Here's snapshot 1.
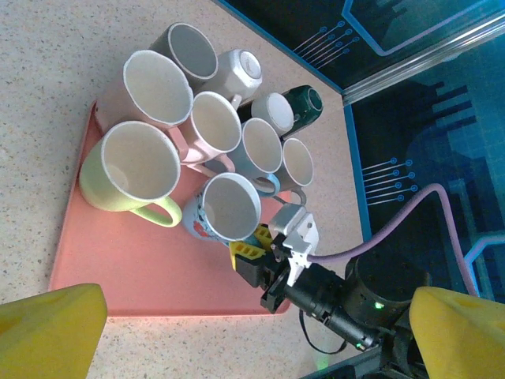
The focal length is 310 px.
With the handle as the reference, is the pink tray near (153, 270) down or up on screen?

Down.

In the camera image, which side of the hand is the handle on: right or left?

Left.

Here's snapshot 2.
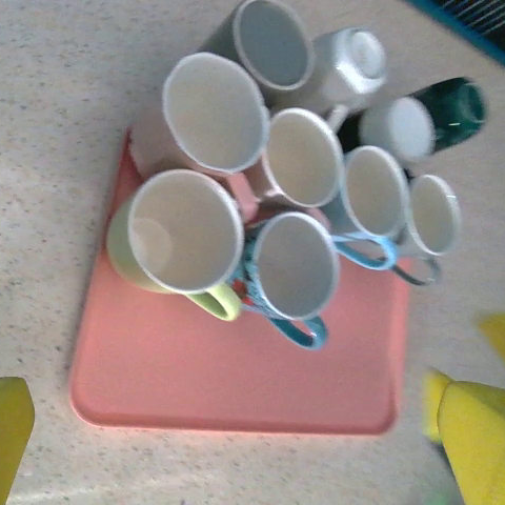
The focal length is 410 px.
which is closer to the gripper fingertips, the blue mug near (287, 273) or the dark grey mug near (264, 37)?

The blue mug.

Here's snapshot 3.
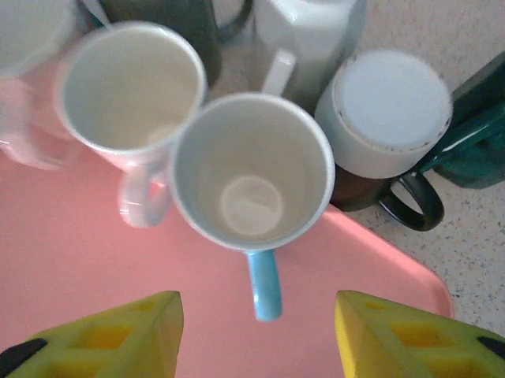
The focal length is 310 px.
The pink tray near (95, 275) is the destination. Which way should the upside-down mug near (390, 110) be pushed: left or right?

Left.

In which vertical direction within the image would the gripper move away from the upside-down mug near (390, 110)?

Down.

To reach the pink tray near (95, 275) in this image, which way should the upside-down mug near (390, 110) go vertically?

Down.

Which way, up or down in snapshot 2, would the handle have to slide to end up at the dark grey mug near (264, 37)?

Up.

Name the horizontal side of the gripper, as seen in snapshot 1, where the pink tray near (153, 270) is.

Left.

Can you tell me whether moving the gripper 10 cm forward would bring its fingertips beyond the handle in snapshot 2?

No.

